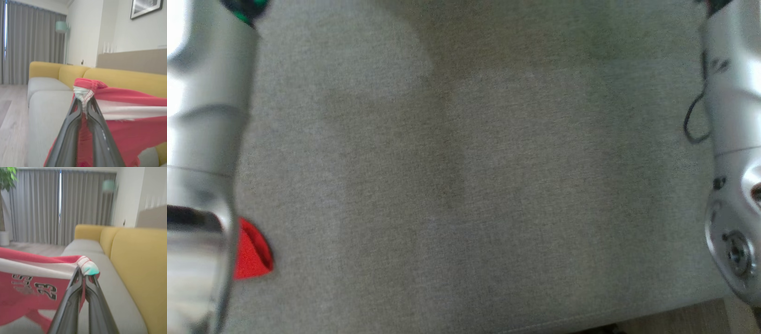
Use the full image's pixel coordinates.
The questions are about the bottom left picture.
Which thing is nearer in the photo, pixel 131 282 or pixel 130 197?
pixel 131 282

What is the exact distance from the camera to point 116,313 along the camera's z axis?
1.405ft

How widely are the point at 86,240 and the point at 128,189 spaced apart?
114.7 centimetres

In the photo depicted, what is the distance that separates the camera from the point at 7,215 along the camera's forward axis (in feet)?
10.502

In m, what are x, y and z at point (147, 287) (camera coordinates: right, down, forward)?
(0.275, 0.158, 0.480)

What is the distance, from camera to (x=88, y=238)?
8.414 ft

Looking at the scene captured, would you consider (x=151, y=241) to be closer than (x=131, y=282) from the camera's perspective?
Yes

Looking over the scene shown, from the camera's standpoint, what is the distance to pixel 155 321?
391mm

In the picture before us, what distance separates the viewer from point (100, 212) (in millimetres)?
3268

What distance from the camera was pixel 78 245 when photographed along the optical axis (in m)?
1.752

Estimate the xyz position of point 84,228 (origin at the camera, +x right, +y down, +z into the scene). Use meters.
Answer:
(0.012, -0.486, 2.558)

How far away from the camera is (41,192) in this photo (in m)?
3.233

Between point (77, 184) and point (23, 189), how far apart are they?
4.881 feet

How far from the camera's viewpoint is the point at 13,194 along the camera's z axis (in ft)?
10.671

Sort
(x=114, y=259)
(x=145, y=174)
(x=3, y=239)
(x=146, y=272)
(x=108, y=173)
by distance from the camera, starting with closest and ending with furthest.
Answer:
(x=146, y=272)
(x=114, y=259)
(x=145, y=174)
(x=3, y=239)
(x=108, y=173)

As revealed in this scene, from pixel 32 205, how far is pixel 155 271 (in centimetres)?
359.9

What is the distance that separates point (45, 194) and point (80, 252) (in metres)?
2.700
